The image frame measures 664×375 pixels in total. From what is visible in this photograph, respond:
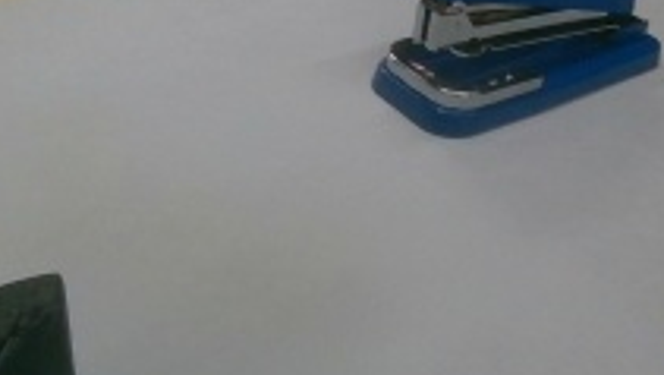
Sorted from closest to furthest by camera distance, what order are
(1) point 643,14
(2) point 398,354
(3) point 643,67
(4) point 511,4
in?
(2) point 398,354 → (4) point 511,4 → (3) point 643,67 → (1) point 643,14

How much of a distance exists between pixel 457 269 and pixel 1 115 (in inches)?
7.34

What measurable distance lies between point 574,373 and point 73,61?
0.794 ft

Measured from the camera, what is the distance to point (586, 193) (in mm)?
248

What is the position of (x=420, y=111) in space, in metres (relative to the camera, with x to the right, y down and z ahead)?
(0.034, -0.029, 0.274)

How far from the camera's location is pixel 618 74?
12.25 inches

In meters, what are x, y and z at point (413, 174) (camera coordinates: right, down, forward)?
(0.029, -0.004, 0.251)

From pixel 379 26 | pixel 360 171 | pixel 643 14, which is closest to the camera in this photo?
pixel 360 171

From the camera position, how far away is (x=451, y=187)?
0.246 metres

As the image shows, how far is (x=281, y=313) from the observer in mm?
194

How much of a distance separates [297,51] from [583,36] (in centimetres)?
12.6

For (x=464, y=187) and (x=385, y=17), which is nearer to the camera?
(x=464, y=187)

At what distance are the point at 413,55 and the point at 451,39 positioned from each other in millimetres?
19

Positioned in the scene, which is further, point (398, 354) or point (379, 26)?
point (379, 26)

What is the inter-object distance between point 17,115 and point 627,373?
0.772 ft

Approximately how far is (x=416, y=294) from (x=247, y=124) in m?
0.107

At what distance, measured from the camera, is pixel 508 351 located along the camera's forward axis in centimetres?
18.7

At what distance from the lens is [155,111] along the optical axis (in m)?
0.276

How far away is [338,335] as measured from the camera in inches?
7.43

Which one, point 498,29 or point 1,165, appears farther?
point 498,29

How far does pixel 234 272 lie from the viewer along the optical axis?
0.206m

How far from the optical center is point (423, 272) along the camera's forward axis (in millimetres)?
211

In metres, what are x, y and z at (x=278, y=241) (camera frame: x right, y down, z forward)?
(-0.017, 0.017, 0.219)
